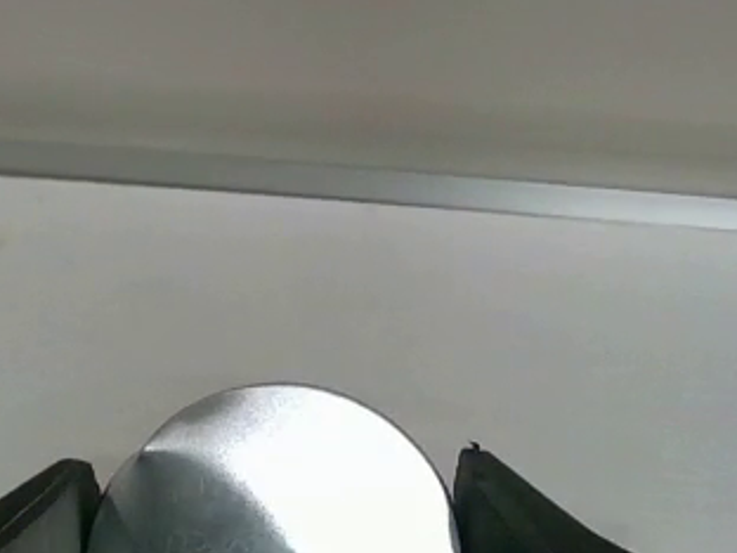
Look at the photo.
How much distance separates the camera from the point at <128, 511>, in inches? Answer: 5.3 in
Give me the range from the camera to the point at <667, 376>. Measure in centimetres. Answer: 46.2 cm
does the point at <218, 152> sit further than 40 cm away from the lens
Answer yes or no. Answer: yes
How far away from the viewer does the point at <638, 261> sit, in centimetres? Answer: 49.4 cm
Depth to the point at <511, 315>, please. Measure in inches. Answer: 19.0 in
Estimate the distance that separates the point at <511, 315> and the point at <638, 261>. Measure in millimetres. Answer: 73 mm
